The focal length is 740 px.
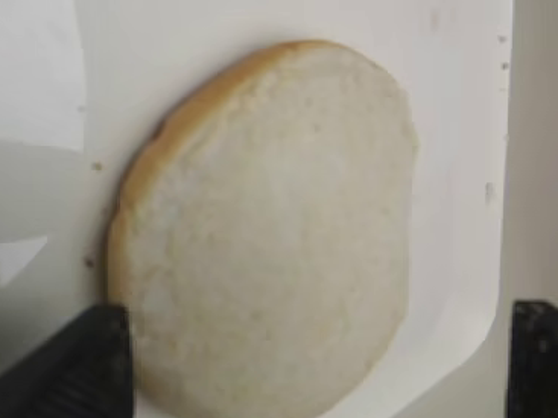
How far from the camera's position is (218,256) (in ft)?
0.50

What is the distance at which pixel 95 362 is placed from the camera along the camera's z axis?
10.7cm

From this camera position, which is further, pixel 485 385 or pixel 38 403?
pixel 485 385

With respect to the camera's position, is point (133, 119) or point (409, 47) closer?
point (133, 119)

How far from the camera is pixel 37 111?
0.430ft

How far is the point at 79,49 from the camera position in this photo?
13.4cm

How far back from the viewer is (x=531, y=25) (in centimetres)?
23.4

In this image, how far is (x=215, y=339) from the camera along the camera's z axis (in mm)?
157

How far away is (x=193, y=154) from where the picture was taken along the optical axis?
0.14 m

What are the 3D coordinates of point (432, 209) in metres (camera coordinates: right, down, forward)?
(0.047, 0.000, 0.225)

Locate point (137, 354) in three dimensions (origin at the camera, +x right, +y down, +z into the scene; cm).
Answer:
(-2.7, 2.8, 14.7)

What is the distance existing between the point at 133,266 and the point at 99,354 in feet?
0.12

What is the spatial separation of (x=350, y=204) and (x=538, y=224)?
0.11 metres

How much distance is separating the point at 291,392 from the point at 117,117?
0.08 meters

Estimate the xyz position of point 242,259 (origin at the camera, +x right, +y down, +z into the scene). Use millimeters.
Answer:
(-8, 10, 155)

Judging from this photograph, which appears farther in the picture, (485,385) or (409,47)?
(485,385)

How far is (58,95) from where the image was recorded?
133mm

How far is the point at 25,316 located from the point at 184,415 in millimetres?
42

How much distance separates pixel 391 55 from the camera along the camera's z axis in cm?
19.5

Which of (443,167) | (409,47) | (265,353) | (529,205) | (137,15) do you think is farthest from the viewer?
(529,205)

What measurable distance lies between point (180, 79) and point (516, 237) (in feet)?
0.50

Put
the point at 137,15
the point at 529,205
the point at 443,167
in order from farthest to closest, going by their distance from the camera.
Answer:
the point at 529,205, the point at 443,167, the point at 137,15

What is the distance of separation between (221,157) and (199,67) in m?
0.02
